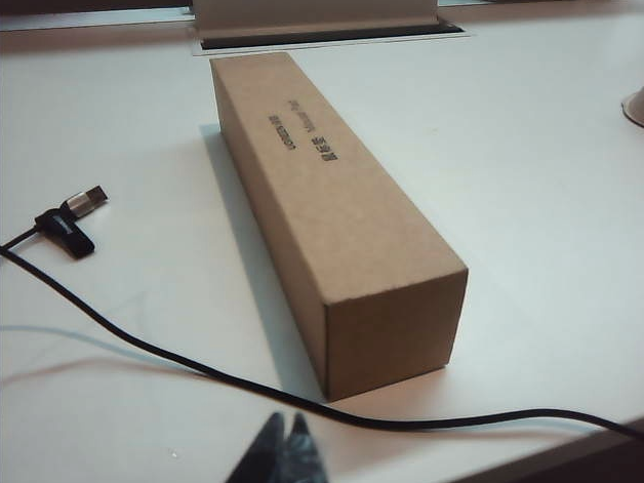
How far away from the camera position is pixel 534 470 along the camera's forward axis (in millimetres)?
208

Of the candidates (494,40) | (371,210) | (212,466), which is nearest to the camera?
(212,466)

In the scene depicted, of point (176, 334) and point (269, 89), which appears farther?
point (269, 89)

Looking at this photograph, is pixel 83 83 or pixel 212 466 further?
pixel 83 83

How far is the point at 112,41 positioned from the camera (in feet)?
2.021

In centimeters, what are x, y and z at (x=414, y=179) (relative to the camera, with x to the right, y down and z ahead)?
(7.5, -5.0, 37.4)

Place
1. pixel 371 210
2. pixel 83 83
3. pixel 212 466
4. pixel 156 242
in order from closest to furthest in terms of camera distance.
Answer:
pixel 212 466 → pixel 371 210 → pixel 156 242 → pixel 83 83

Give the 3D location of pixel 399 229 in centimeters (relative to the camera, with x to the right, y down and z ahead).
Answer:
(3.6, -0.6, 21.6)

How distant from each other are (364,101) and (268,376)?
0.343 meters

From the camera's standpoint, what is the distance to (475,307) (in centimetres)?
26.8

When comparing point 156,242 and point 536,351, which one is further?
point 156,242

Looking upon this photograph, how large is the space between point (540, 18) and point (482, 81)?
31.5 cm

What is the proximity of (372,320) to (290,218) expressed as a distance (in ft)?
0.209

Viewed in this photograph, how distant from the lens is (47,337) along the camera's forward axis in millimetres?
249

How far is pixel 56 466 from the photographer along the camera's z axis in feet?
0.650

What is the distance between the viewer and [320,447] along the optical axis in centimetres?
20.5

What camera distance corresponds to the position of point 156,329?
0.254 m

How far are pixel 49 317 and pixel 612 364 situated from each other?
0.301 meters

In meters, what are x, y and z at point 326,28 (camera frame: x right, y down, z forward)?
(0.007, -0.315, 0.691)

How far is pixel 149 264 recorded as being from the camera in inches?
11.53

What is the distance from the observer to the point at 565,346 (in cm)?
24.8

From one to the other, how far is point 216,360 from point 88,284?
0.099 m

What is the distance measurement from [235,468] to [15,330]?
0.146 metres
